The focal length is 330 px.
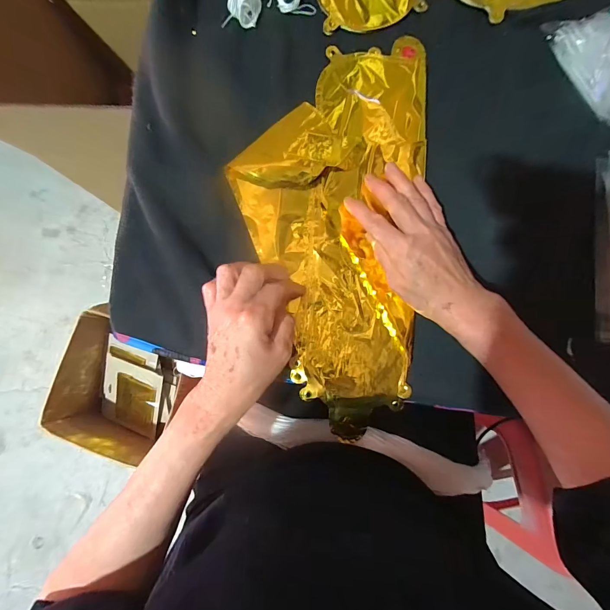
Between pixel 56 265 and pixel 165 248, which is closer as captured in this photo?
pixel 165 248

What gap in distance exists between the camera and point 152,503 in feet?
0.90

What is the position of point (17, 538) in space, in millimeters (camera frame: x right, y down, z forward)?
(-877, 712, 1001)

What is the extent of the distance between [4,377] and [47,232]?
490 millimetres

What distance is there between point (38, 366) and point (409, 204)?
124.7 cm

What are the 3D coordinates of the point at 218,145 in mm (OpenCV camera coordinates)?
(-101, -187, 384)

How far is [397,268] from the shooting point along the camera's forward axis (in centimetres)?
32.2

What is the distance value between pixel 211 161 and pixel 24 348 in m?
1.08

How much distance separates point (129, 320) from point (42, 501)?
42.64 inches

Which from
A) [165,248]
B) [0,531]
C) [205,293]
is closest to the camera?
[205,293]

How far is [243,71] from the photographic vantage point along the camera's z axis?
0.39 meters

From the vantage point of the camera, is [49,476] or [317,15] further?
[49,476]

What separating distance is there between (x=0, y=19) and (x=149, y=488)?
3.220 ft

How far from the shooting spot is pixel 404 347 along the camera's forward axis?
1.130ft

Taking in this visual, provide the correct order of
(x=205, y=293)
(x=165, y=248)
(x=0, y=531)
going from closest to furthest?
(x=205, y=293)
(x=165, y=248)
(x=0, y=531)

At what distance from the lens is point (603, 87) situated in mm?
334

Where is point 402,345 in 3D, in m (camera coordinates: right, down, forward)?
(0.102, 0.042, 0.344)

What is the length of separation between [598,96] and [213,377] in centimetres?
47.6

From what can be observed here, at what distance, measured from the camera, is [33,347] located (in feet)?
3.48

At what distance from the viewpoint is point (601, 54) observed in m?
0.34

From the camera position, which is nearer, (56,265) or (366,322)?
(366,322)

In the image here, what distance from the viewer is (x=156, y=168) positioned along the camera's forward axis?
14.90 inches

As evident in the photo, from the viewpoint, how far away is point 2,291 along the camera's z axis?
43.58 inches
